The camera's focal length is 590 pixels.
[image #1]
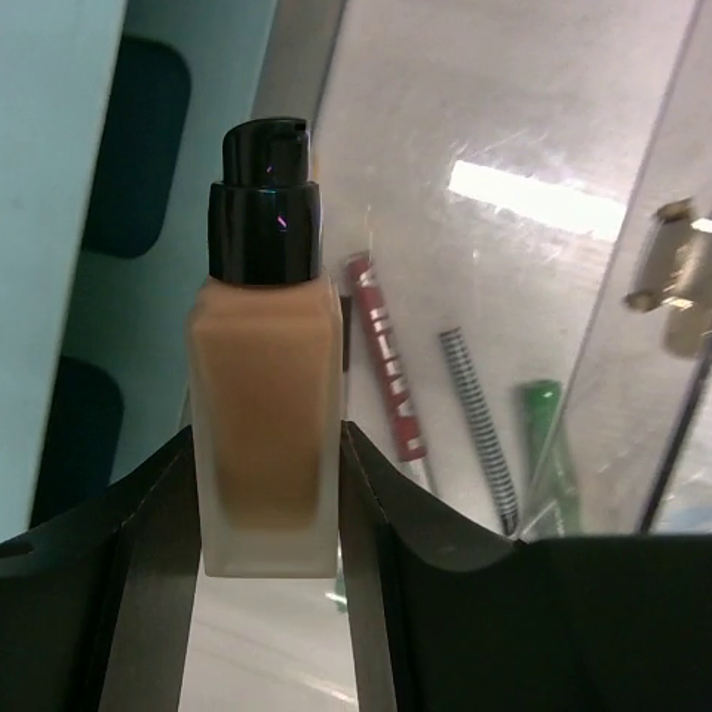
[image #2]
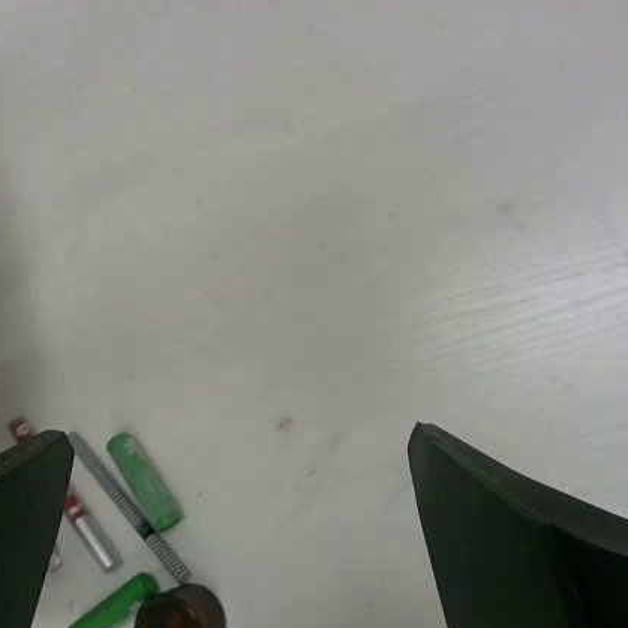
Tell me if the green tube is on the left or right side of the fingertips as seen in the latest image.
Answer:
Left
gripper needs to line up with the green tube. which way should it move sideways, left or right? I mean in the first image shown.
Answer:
Right
